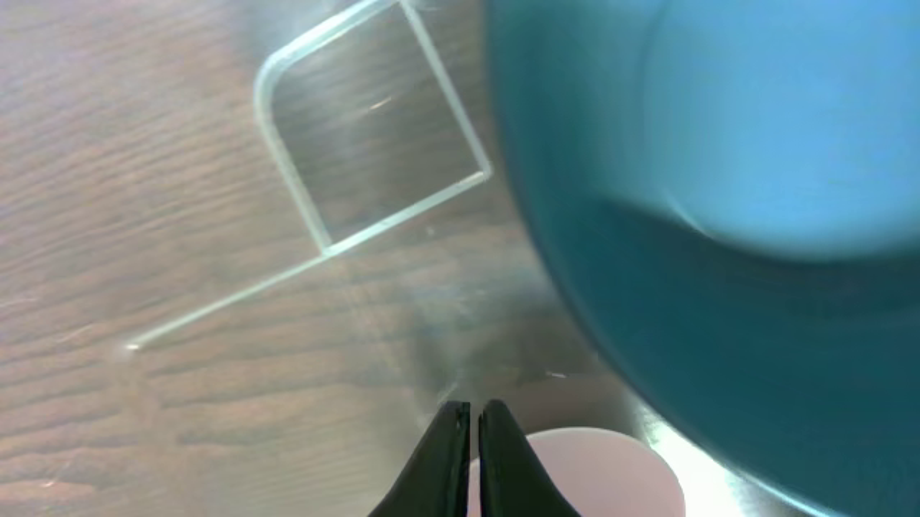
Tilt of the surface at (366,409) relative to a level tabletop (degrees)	0
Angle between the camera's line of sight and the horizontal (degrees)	80
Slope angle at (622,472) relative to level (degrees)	6
